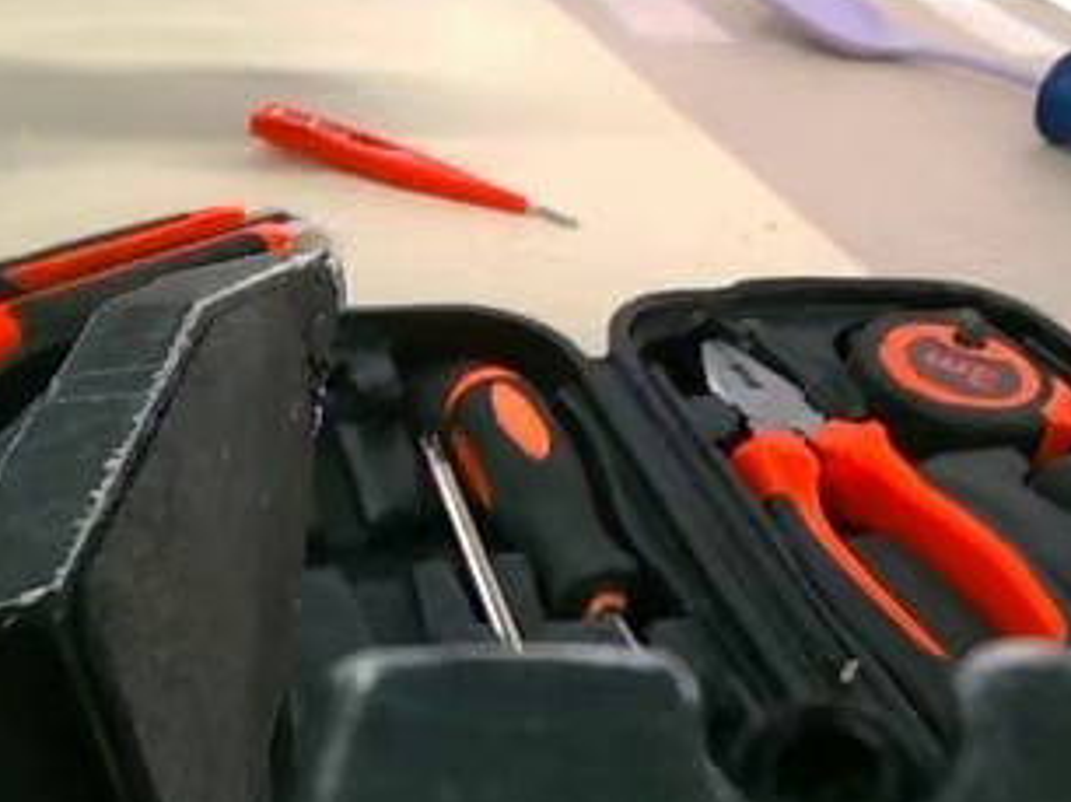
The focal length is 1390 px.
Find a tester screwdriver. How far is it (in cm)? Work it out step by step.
Pixel: (519, 464)
Endpoints: (496, 536), (589, 487)
Size in the image = √((589 − 496)² + (536 − 487)²) = 105 px
Actual size ≈ 2.3 cm
Distance = focal length × actual size ÷ size in the image = 1390 × 2.3 ÷ 105 = 30.4 cm
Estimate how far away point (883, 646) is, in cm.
26.2
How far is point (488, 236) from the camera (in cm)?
46.7
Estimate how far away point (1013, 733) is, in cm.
4.9
